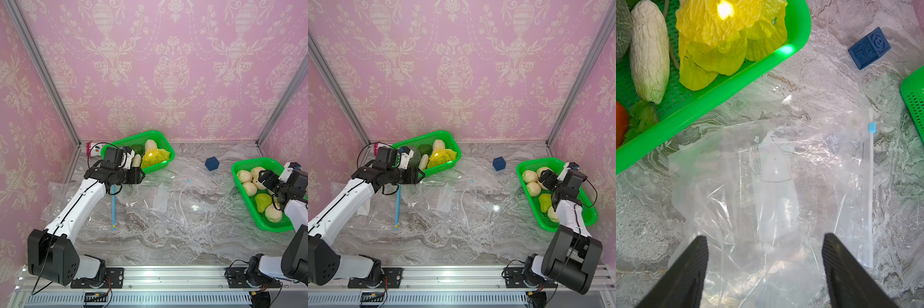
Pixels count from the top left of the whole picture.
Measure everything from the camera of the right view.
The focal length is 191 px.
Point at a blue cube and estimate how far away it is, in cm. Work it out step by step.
Location: (870, 48)
Endpoints: (862, 38), (877, 59)
Apparent size = sqrt((877 - 862)^2 + (59 - 38)^2) = 26 px
Physical size ≈ 5.4 cm
Depth = focal length * physical size / apparent size = 191 * 5.4 / 26 = 39.7 cm
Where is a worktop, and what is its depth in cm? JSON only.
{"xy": [826, 12], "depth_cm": 44.1}
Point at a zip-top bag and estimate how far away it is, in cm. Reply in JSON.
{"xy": [769, 173], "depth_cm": 31.4}
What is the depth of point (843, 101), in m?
0.41
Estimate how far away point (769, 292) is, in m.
0.28
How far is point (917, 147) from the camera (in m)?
0.48
